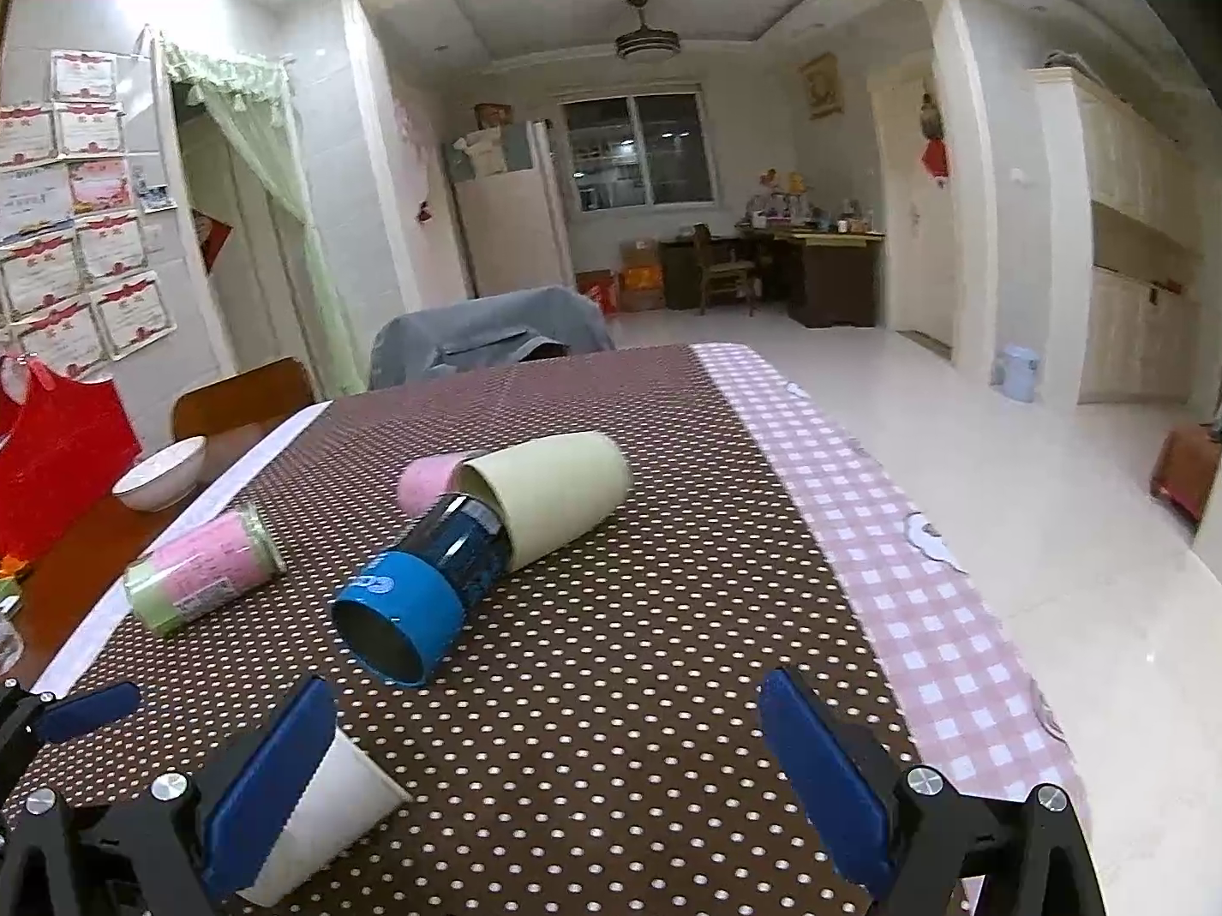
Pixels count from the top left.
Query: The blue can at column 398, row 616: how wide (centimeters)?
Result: 5.7 cm
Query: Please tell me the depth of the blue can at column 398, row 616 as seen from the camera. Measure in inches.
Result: 9.8 in
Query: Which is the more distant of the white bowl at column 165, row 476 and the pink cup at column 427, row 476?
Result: The white bowl
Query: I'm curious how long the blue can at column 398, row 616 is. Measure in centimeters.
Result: 11.9 cm
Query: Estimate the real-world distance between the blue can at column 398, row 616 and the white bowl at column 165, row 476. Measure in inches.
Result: 22.4 in
